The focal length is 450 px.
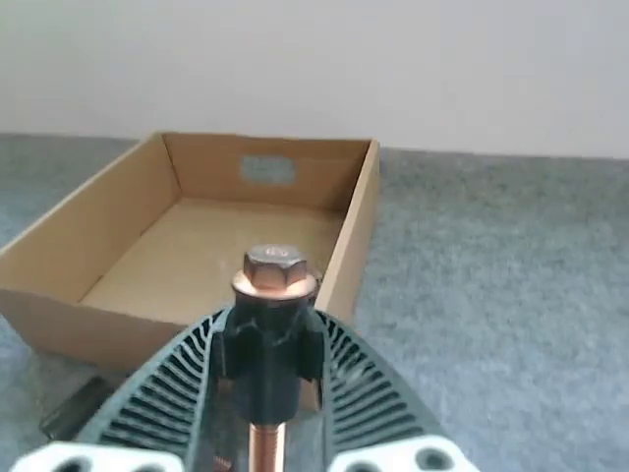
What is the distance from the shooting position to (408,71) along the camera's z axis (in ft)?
1.321

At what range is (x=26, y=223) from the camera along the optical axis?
1.325 feet

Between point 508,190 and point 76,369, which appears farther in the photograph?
point 508,190

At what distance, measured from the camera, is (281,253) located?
112mm

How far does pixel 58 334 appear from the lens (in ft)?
0.801

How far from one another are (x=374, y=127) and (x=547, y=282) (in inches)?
8.84

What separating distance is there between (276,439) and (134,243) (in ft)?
0.878

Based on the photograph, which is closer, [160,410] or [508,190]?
[160,410]

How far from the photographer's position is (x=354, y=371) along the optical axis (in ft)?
0.319

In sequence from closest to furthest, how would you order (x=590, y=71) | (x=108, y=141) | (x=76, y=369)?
(x=76, y=369)
(x=590, y=71)
(x=108, y=141)

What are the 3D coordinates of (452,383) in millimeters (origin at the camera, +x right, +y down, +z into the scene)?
(74, 79, 232)

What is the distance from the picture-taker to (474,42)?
37.4cm

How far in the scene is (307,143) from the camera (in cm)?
34.7

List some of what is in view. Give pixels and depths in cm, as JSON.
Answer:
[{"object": "held bolt", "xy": [275, 272], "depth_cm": 10.7}, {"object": "wall", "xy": [442, 69], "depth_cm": 39.4}, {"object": "held sleeve", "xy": [273, 359], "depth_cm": 11.0}]

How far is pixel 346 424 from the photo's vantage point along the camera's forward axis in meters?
0.083

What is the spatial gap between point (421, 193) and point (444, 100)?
9.5 centimetres

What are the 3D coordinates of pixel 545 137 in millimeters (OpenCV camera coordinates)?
(212, -83, 404)

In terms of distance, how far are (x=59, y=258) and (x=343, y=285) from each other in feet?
0.588
